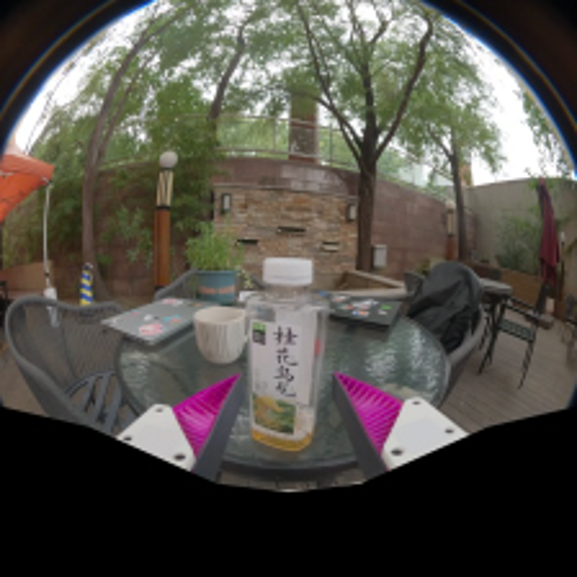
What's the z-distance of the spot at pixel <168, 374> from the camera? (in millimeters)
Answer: 309
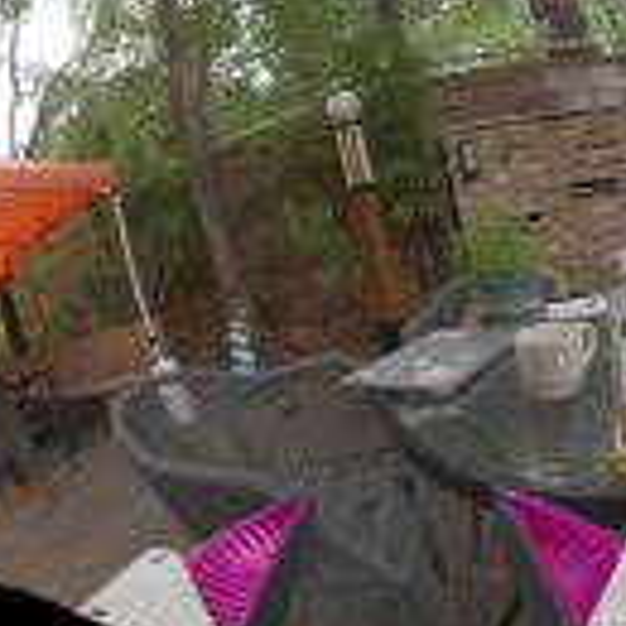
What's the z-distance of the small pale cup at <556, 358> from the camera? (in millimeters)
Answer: 430
